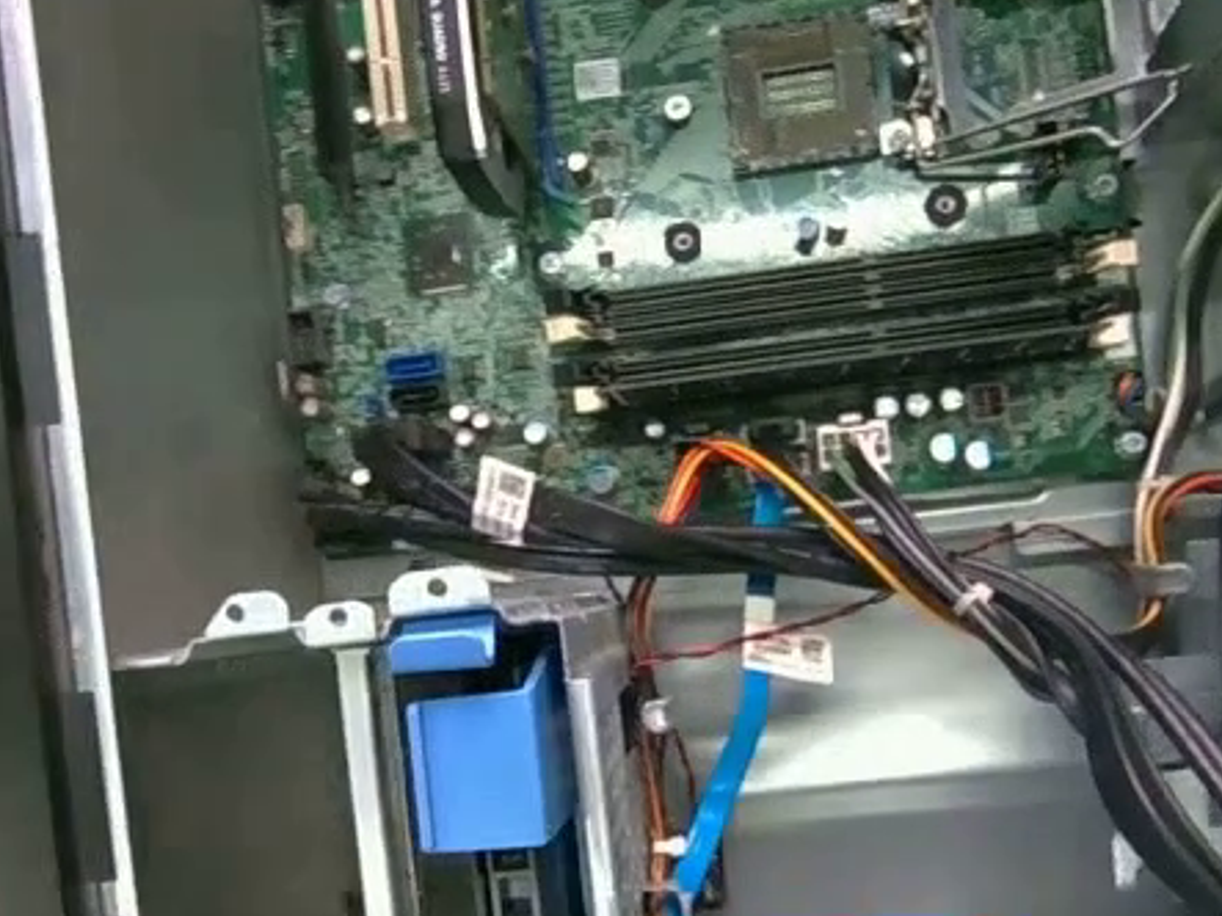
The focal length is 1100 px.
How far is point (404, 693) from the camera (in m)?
0.187
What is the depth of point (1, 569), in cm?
17.5
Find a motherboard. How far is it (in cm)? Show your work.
Position in the image: (638, 188)
Endpoints: (282, 215), (1132, 215)
Span in the image = 1132 - 282 = 850 px
True span ≈ 24.5 cm
Depth = focal length * true span / span in the image = 1100 * 24.5 / 850 = 31.7 cm
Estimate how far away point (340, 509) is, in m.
0.285
